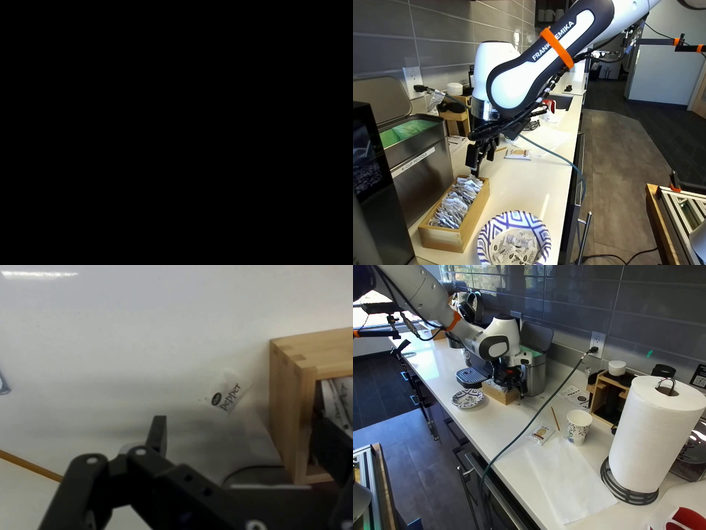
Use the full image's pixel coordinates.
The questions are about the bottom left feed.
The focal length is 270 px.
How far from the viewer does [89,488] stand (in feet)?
0.303

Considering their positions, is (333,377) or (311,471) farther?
(311,471)

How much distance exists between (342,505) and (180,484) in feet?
0.155

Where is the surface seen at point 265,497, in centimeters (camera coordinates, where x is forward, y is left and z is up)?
(8.9, -3.0, -3.4)

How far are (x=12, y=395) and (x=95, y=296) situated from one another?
108 millimetres

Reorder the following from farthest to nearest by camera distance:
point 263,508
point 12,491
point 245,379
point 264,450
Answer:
point 12,491 > point 264,450 > point 245,379 > point 263,508

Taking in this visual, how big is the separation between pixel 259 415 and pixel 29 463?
0.214 meters

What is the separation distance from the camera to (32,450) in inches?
9.79

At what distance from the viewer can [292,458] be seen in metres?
0.175

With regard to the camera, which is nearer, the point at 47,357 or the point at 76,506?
the point at 76,506

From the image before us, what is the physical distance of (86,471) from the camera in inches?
3.99

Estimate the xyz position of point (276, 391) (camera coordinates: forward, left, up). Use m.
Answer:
(0.197, -0.074, 0.005)

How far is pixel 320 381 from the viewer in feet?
0.488

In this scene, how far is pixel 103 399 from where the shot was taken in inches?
8.78

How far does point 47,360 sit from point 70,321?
1.44 inches

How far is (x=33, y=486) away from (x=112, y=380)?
0.478 ft

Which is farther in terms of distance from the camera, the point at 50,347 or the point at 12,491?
the point at 12,491

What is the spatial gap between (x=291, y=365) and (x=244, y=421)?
0.272 ft

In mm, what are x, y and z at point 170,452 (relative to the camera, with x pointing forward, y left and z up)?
(249, 5, -51)

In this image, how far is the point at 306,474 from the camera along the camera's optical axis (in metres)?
0.174

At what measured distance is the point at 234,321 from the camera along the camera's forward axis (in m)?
0.192

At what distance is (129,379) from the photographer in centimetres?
21.4

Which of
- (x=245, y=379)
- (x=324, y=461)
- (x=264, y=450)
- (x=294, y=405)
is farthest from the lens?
(x=264, y=450)
